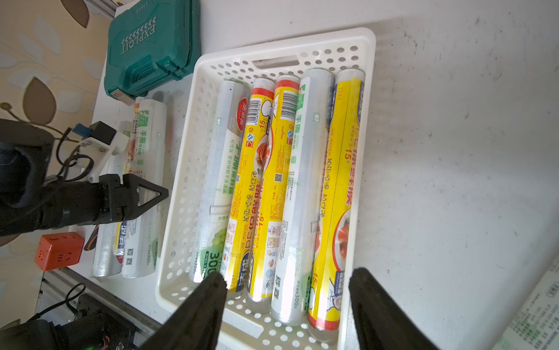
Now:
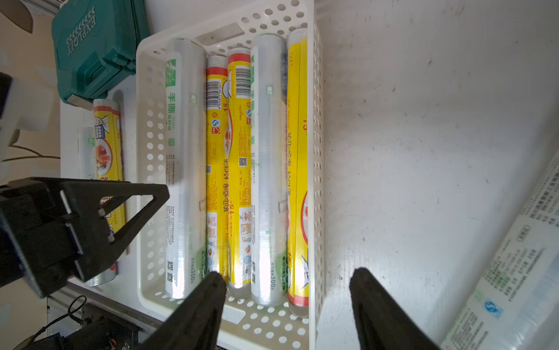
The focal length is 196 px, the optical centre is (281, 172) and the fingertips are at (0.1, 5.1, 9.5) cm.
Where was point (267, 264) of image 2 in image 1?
[292, 282]
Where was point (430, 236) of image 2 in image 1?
[456, 278]
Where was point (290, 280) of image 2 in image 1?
[313, 301]
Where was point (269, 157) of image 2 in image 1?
[307, 178]
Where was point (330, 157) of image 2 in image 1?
[362, 187]
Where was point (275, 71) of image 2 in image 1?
[322, 102]
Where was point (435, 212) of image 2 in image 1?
[462, 255]
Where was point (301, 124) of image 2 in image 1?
[343, 152]
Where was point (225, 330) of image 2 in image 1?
[243, 341]
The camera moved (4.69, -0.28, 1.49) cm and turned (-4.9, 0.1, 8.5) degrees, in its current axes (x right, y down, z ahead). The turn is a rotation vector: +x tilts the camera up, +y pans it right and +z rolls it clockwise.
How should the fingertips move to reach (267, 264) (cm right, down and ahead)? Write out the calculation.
Same point in image 1: (292, 282)
Lens distortion: small
With the camera's turn undone = (292, 282) rotated by (4.9, -0.1, -8.5) degrees = (305, 258)
Shift in x = 305 - 267 = 38 px
Pixels from centre = 305 - 281 = 24 px
Depth = (focal length × move right - pixels from centre × move ahead) / shift = (196 × 4.69 - 24 × 1.49) / 38 = (919.24 - 35.76) / 38 = 883.48 / 38 = 23.2 cm
Right of the camera ≈ -1.6 cm
Down from the camera ≈ 10.2 cm
From the fingertips = (right, down, depth) - fingertips = (-1.6, 10.2, 23.2) - (0.1, 5.1, 9.5) = (-1.7, 5.1, 13.7) cm
Would the fingertips close on that exact spot? no
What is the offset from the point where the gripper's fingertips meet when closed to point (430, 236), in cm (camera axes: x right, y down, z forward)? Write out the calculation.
Same point in image 1: (456, 278)
Lens distortion: small
With the camera's turn undone = (456, 278) rotated by (4.9, -0.1, -8.5) degrees = (461, 232)
Shift in x = 461 - 430 = 31 px
Pixels from centre = 461 - 281 = 180 px
Depth = (focal length × move right - pixels from centre × move ahead) / shift = (196 × 4.69 - 180 × 1.49) / 31 = (919.24 - 268.2) / 31 = 651.04 / 31 = 21.0 cm
Right of the camera ≈ 16.0 cm
Down from the camera ≈ 6.4 cm
From the fingertips = (right, down, depth) - fingertips = (16.0, 6.4, 21.0) - (0.1, 5.1, 9.5) = (15.9, 1.3, 11.5) cm
Would the fingertips close on that exact spot? no
